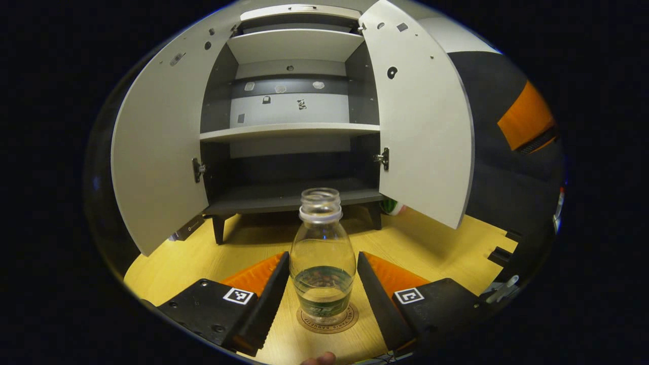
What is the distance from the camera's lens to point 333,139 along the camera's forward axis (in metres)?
0.60

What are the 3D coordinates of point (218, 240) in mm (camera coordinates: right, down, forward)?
(-289, 174, 356)

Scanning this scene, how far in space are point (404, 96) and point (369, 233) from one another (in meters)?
0.42

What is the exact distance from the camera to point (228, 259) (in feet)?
1.01

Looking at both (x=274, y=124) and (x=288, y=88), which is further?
(x=288, y=88)

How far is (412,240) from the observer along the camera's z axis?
1.274ft

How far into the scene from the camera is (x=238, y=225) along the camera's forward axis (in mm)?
478

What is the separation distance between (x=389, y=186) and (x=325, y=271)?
317mm

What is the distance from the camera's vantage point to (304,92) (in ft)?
1.83

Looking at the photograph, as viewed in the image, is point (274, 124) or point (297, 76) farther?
point (297, 76)

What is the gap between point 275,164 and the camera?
582 mm

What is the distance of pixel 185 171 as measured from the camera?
233 mm

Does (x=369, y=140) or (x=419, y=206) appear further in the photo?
(x=369, y=140)

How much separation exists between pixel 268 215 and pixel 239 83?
2.041ft

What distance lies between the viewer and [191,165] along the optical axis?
25.6 cm

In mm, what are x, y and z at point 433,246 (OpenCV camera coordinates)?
(309, 195, 346)

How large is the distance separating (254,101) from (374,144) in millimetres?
492
